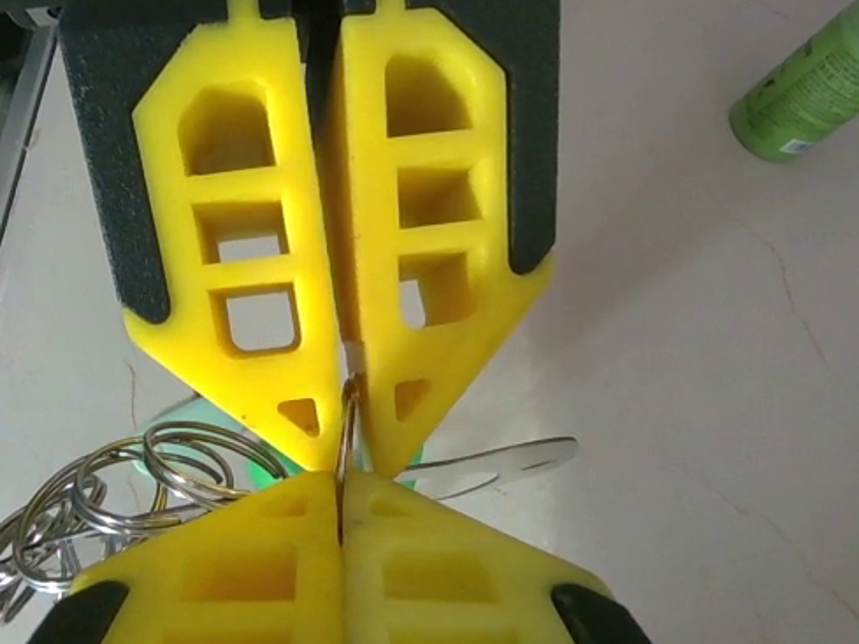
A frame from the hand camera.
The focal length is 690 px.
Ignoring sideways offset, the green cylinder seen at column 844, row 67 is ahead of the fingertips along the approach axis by 301mm.
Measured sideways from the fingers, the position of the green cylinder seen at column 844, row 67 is 266mm right.
